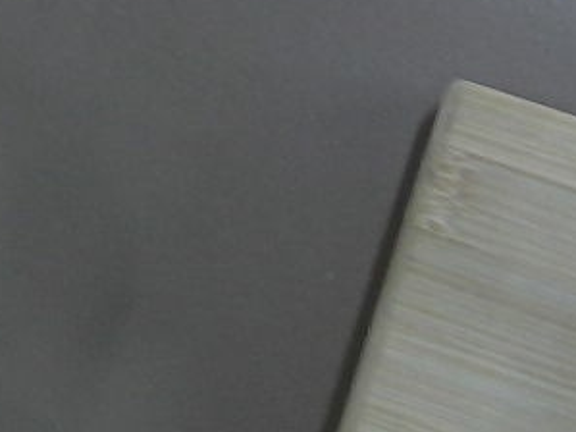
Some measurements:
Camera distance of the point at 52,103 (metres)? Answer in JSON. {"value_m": 0.249}
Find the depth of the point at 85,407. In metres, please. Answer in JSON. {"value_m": 0.241}
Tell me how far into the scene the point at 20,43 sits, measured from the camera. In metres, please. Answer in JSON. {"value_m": 0.251}
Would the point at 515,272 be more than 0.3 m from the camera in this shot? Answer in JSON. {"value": false}
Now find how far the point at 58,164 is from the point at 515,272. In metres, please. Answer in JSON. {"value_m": 0.126}
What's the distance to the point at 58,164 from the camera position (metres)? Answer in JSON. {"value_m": 0.247}
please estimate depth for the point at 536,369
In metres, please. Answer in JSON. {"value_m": 0.225}
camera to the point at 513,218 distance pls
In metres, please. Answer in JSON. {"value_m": 0.228}
